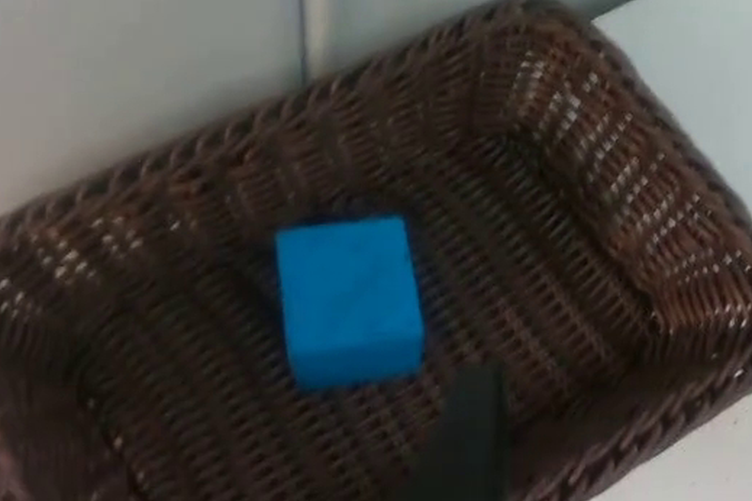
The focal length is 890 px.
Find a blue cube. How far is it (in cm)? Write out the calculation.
Pixel: (349, 296)
Edges: (285, 310), (417, 294)
Apparent size = √((417 − 285)² + (310 − 294)²) = 133 px
True size ≈ 4.8 cm
Distance = focal length × true size / apparent size = 890 × 4.8 / 133 = 32.1 cm
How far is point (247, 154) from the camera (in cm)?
35.2
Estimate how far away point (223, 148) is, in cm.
34.3
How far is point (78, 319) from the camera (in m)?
0.360
